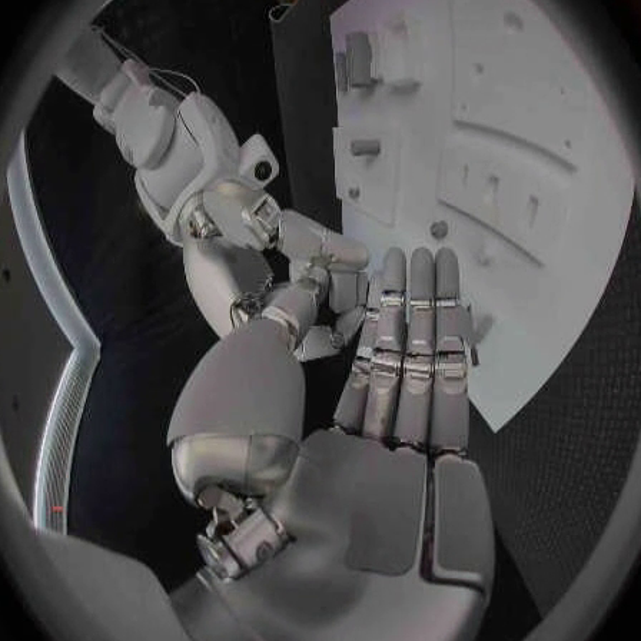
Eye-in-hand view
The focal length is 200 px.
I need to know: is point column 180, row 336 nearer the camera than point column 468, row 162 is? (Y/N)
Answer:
N
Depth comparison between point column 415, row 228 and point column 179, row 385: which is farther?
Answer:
point column 179, row 385
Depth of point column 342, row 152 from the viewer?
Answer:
0.259m
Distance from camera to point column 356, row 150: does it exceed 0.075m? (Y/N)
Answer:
Y
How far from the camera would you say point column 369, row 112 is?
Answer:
0.190m
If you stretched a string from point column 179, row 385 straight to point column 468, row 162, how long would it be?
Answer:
0.997m
